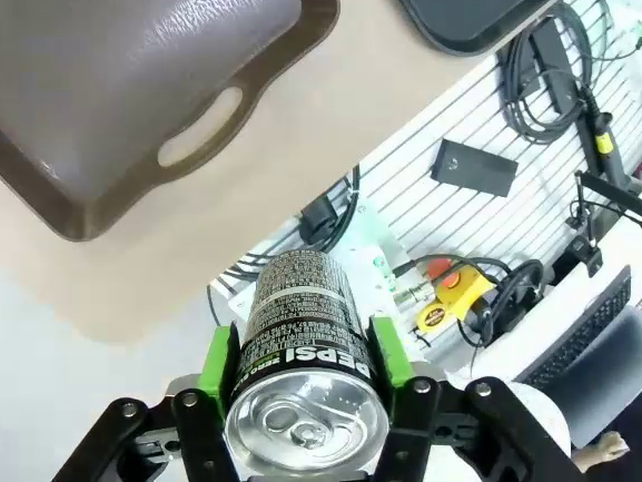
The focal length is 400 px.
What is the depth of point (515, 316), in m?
0.660
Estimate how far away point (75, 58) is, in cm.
26.1
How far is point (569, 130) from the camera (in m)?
0.581
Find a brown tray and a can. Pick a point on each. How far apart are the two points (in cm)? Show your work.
Brown tray: pixel (79, 173), depth ≈ 30.1 cm
Can: pixel (306, 414), depth ≈ 10.2 cm
Offset in the image plane ≈ 19.8 cm
Depth offset = 30.1 − 10.2 = 19.9 cm
Distance = √(offset in the image plane² + depth offset²) = √(19.8² + 19.9²) = 28.1 cm
